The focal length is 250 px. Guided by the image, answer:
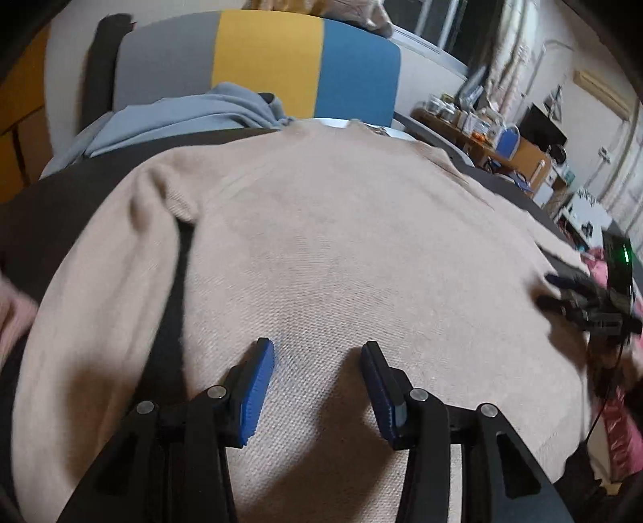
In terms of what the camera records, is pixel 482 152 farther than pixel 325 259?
Yes

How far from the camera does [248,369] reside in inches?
3.46

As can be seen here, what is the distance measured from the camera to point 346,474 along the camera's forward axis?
82 mm

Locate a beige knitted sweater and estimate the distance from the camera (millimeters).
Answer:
(321,241), 167 millimeters

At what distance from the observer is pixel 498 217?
0.27 meters

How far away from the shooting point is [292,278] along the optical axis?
142 mm

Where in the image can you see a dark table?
[72,209]

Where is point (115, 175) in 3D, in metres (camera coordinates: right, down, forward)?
(-0.259, -0.135, 0.219)

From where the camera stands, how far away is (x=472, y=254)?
0.20 meters

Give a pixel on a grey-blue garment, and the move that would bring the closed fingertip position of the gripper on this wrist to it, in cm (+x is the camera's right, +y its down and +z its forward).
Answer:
[181,116], offset (-34.5, -45.2, 32.8)

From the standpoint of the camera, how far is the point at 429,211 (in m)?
0.23

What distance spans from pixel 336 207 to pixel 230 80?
772 mm

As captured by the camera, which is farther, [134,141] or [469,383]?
[134,141]

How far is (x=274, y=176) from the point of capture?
0.20 metres

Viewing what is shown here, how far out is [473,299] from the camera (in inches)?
6.42

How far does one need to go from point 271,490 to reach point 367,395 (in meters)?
0.06

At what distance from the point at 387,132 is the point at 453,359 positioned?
843 millimetres

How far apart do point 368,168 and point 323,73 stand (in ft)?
2.45

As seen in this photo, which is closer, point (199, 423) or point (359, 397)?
point (199, 423)

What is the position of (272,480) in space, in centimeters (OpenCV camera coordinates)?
(-1.8, 8.3, 7.6)
